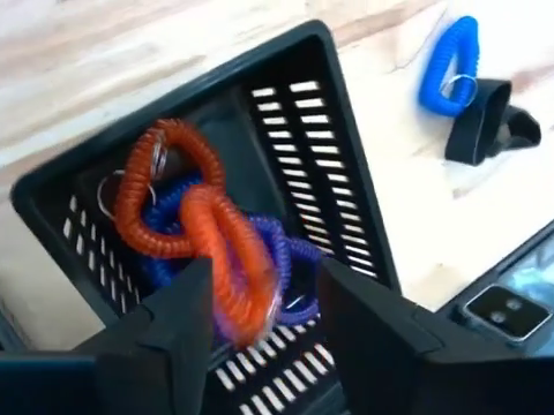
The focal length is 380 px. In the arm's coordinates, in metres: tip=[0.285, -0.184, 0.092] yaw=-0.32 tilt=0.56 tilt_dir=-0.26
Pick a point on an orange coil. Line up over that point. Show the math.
Orange coil: pixel (161, 246)
Spot straight below the gripper: (201, 234)
Gap right in the picture ≈ -0.011 m
Gap up in the picture ≈ -0.007 m
Picture right, in the arm's axes = (cos(yaw), sin(yaw)) = (cos(-0.32), sin(-0.32)) = (0.949, -0.315)
Picture up, in the arm's axes = (-sin(yaw), cos(yaw)) = (0.315, 0.949)
Move = gap right × picture right + gap up × picture up = -0.011 × (0.949, -0.315) + (-0.007) × (0.315, 0.949) = (-0.013, -0.003) m
New position = tip + move = (0.285, -0.184) + (-0.013, -0.003) = (0.272, -0.187) m
Distance to move = √((-0.013)² + (-0.003)²) = 0.013 m
Already lined up (within 0.02 m)? 0.013 < 0.02, so yes
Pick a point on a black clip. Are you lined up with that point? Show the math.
Black clip: pixel (494, 128)
Spot straight below the gripper: (201, 234)
Gap right in the picture ≈ 0.217 m
Gap up in the picture ≈ 0.028 m
Picture right, in the arm's axes = (cos(yaw), sin(yaw)) = (cos(-0.32), sin(-0.32)) = (0.949, -0.315)
Picture up, in the arm's axes = (-sin(yaw), cos(yaw)) = (0.315, 0.949)
Move = gap right × picture right + gap up × picture up = 0.217 × (0.949, -0.315) + 0.028 × (0.315, 0.949) = (0.215, -0.042) m
New position = tip + move = (0.285, -0.184) + (0.215, -0.042) = (0.500, -0.226) m
Distance to move = √(0.215² + (-0.042)²) = 0.219 m
Lined up (within 0.02 m)? 0.219 ≥ 0.02, so no
